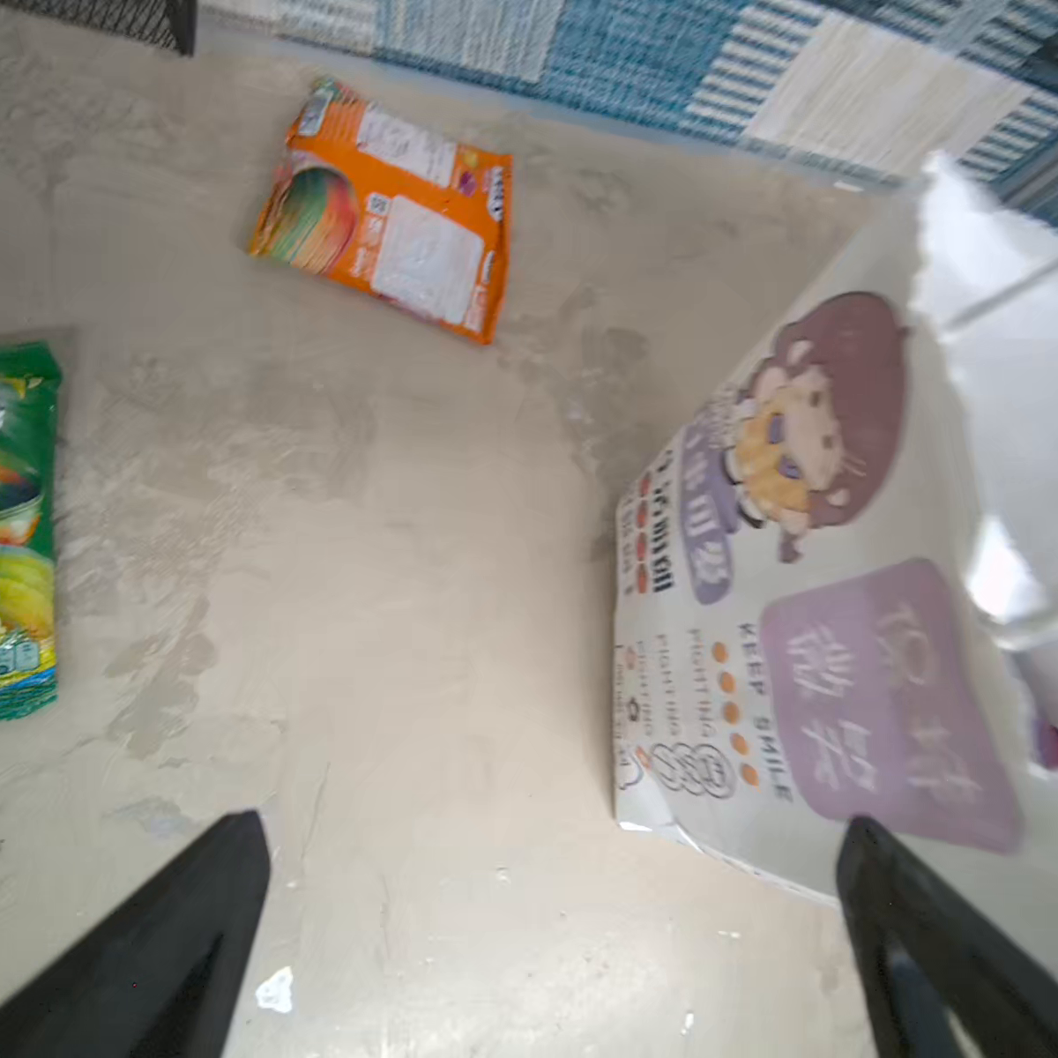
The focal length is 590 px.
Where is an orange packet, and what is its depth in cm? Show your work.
Position in the image: (390, 204)
Opposite edges: (368, 292), (430, 130)
Span in the image = √((430 − 368)² + (292 − 130)²) = 173 px
Actual span ≈ 11.1 cm
Distance from the camera = focal length × actual span / span in the image = 590 × 11.1 / 173 = 37.9 cm
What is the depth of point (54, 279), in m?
0.324
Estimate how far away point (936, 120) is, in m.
0.581
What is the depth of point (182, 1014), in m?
0.073
